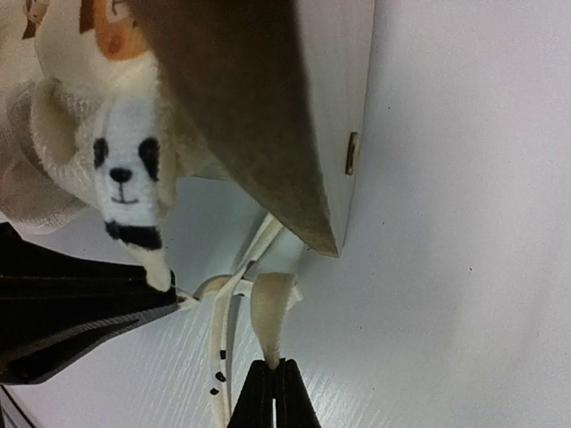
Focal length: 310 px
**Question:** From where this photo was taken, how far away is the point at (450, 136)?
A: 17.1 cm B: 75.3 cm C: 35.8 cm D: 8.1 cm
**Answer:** A

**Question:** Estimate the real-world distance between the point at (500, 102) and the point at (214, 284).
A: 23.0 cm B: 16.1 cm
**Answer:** A

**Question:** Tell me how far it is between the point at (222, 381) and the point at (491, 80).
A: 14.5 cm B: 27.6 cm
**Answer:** B

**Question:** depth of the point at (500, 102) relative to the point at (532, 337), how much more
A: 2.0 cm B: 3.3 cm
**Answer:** B

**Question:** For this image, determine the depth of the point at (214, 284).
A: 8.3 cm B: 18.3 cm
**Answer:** B

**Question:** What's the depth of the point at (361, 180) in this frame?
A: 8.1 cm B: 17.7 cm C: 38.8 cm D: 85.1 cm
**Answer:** B

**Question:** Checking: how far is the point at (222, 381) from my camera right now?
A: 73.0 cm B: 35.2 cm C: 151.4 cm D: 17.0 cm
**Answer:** D

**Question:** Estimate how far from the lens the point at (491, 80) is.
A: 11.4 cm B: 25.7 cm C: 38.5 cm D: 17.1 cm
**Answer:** D

